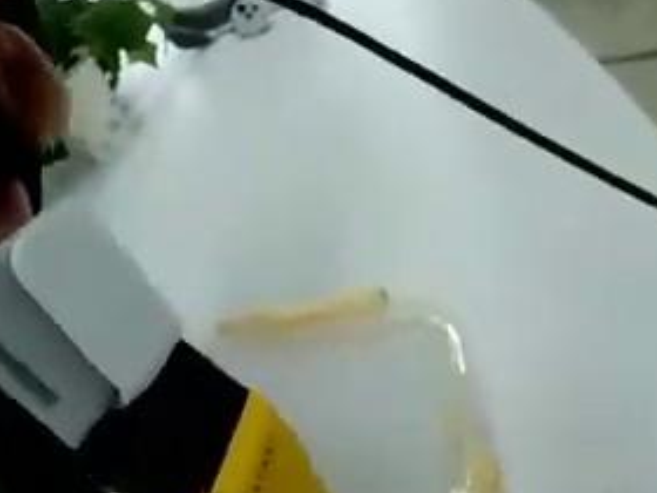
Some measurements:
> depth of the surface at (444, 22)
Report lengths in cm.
Estimated at 47.4 cm.
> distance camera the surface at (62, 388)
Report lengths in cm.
Roughly 6.6 cm.
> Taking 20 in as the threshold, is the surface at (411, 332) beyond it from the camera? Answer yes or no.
no
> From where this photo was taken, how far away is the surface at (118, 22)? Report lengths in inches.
I'd estimate 19.3 in.
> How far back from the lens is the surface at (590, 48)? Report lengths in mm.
1806 mm or so.
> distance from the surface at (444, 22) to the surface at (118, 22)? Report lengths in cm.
roughly 35.4 cm
